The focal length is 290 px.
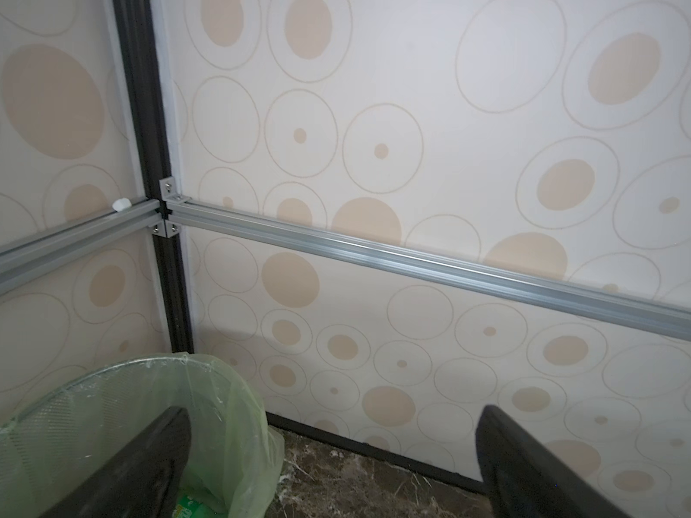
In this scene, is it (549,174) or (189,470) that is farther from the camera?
(189,470)

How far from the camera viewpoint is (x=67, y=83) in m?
0.31

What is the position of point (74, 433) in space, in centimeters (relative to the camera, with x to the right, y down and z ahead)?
(-31.7, 19.0, 32.1)

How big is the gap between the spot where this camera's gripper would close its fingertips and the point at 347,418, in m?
0.59

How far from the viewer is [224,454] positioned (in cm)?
39.6

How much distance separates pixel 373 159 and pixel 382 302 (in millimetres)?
217

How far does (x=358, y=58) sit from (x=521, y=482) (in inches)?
15.14

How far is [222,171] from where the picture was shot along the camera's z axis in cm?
43.5

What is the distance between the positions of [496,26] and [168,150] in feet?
1.48

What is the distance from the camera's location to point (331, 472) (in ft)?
1.82

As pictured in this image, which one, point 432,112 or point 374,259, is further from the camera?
point 374,259

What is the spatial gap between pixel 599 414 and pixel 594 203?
1.171ft

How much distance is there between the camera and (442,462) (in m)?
0.62

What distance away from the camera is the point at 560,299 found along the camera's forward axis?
396mm

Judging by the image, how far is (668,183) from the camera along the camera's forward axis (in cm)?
34.5

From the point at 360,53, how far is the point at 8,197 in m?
0.40

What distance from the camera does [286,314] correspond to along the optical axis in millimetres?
535

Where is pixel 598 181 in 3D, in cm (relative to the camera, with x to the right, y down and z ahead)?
(29.6, -8.5, 35.5)

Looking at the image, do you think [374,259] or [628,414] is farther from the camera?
[628,414]

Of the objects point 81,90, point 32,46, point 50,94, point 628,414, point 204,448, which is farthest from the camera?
point 628,414

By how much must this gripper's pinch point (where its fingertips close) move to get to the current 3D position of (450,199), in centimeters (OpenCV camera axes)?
(14.5, -12.5, 30.0)

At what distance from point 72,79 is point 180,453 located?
421 millimetres

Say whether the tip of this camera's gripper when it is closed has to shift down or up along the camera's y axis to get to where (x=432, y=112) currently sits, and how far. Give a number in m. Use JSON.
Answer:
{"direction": "up", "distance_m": 0.216}

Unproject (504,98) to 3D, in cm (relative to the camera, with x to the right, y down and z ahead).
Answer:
(17.8, -17.0, 33.6)

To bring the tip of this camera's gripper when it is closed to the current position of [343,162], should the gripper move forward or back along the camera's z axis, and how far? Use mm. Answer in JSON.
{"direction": "forward", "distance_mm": 304}

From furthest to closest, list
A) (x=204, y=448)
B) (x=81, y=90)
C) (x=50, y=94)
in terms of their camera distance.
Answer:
(x=204, y=448) → (x=81, y=90) → (x=50, y=94)

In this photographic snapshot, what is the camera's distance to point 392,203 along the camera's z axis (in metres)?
0.41
